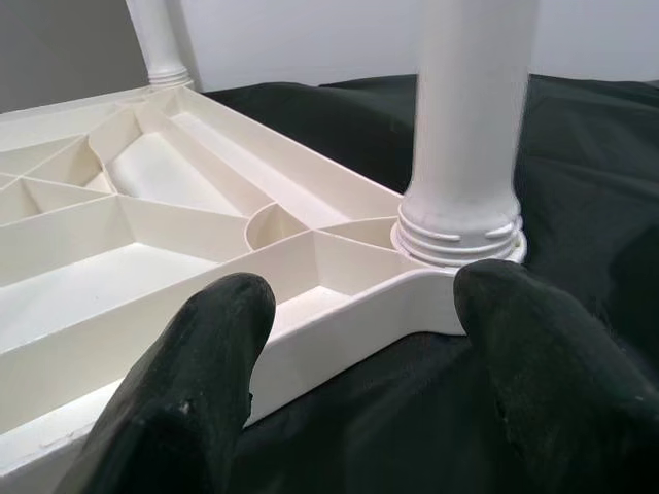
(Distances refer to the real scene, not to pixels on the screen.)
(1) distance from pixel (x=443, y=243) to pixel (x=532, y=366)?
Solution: 9.8cm
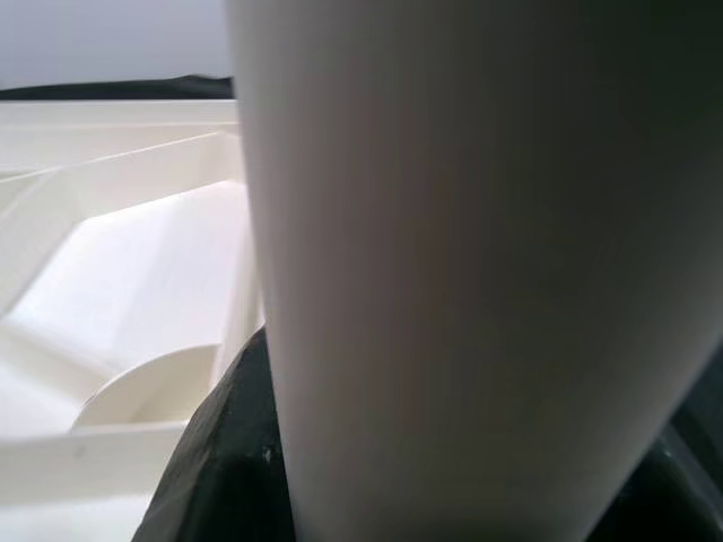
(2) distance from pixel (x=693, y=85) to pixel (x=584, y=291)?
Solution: 2.0cm
